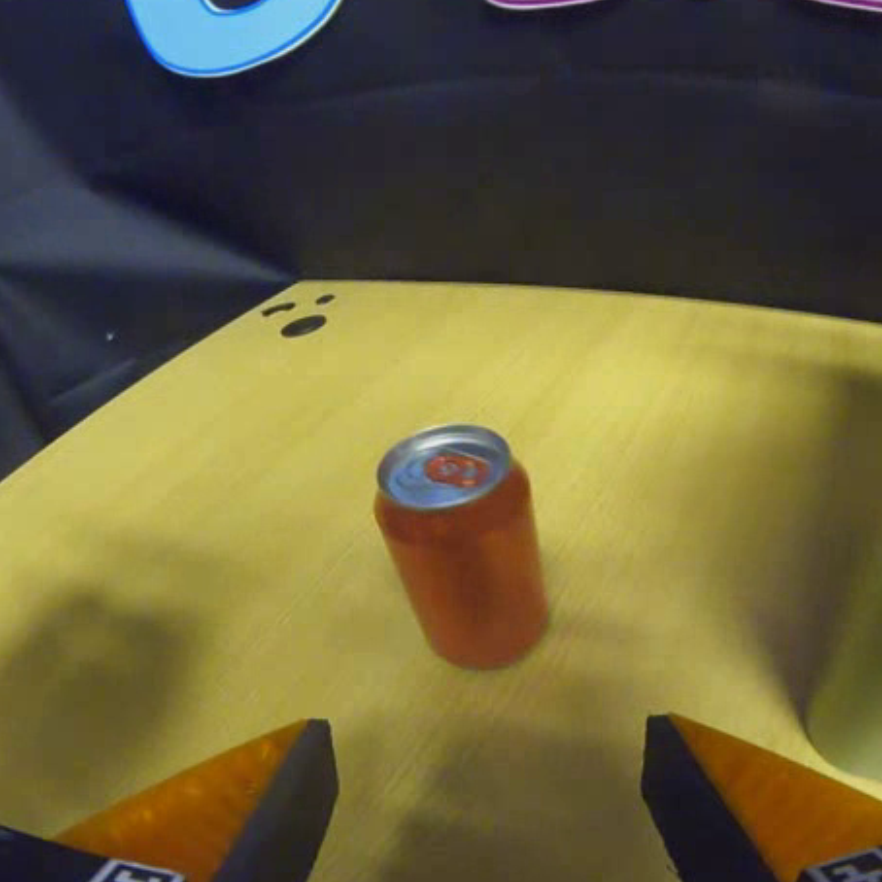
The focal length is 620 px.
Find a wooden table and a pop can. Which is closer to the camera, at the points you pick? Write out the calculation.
Wooden table: pixel (168, 531), depth ≈ 40.8 cm
Pop can: pixel (461, 544), depth ≈ 22.5 cm
Compare the depths: 22.5 < 40.8
Closer: pop can
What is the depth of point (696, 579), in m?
0.296
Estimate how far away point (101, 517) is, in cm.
43.5
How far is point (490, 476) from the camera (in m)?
0.225
